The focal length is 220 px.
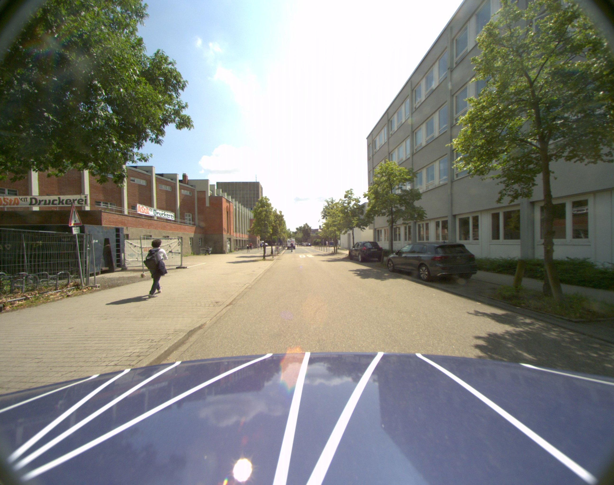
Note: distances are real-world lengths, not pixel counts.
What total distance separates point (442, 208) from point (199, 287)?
16.0 metres

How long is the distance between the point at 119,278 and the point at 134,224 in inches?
385

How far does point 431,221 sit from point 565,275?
10386 millimetres

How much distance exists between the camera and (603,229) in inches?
296

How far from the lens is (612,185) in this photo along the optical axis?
281 inches

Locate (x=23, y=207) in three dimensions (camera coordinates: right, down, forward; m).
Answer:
(-20.31, -2.69, 15.38)

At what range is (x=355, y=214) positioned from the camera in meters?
20.2

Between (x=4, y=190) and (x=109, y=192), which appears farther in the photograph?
(x=109, y=192)

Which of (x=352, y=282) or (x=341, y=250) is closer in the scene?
(x=352, y=282)

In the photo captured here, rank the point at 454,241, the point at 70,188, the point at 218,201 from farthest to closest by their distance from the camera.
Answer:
the point at 218,201
the point at 70,188
the point at 454,241

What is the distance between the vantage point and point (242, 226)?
54.3 m

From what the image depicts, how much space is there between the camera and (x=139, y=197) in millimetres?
25739

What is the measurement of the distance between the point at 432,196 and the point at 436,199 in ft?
2.06

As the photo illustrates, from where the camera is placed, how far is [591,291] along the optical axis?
6139mm

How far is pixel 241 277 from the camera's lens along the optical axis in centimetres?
1092

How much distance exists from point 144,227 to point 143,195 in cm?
918

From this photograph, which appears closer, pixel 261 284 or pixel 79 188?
pixel 261 284

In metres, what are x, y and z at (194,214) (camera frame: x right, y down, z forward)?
(-17.40, -4.62, 32.97)

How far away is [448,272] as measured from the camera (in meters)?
7.29

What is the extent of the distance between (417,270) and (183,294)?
333 inches

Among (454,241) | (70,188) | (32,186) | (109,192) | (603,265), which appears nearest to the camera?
(603,265)

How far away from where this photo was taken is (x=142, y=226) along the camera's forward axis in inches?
769

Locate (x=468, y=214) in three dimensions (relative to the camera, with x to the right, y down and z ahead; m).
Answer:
(9.91, -1.86, 13.29)
